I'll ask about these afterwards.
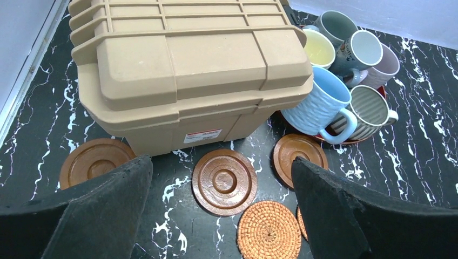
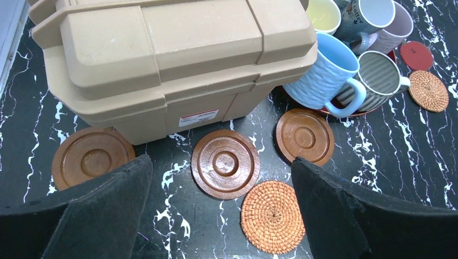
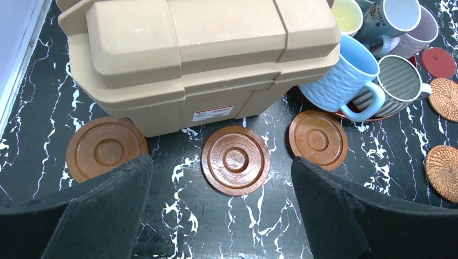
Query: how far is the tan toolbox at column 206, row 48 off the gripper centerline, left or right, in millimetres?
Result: 12 left
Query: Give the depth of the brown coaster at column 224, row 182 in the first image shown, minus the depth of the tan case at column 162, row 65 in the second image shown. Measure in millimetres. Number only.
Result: 213
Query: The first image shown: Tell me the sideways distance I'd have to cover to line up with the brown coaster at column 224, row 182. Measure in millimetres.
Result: 2 right
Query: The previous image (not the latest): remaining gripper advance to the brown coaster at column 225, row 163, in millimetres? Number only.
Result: 115
